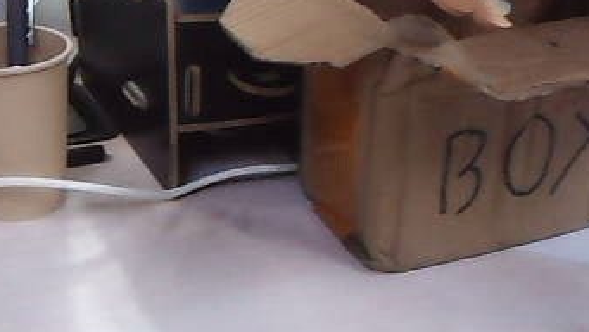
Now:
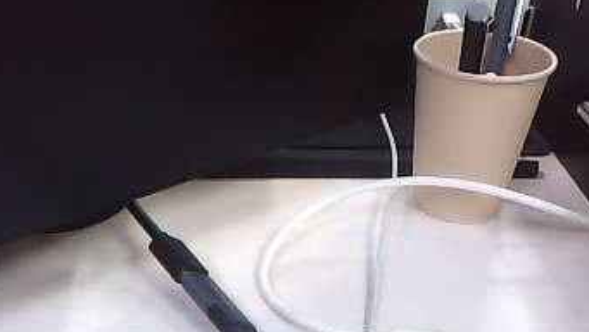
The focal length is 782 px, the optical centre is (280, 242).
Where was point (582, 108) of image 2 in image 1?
[126, 87]
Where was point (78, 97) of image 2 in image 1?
out of view
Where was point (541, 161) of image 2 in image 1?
[107, 145]
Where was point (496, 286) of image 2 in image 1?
[57, 275]
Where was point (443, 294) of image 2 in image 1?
[0, 297]
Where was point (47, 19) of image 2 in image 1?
out of view
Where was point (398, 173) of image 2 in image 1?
out of view
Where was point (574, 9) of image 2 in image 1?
out of view
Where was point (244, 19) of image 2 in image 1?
out of view
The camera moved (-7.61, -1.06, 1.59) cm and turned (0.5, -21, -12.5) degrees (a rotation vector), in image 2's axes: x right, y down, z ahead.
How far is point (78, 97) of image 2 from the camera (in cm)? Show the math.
Match in image 1: out of view, so can't triangulate
Estimated depth ≈ 32.0 cm
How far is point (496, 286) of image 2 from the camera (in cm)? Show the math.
Match in image 1: (57, 275)
Lens distortion: small
Without the rotation = (57, 275) rotated by (-0.5, 21, 12.5) degrees = (345, 264)
Shift in x = 345 - 496 = -151 px
Pixels from centre = 345 - 280 = 65 px
Depth = (focal length · move right - pixels from centre · move ahead) / shift = (782 · (-7.61) - 65 · 1.59) / (-151) = (-5951.02 - 103.35) / (-151) = -6054.37 / (-151) = 40.1 cm
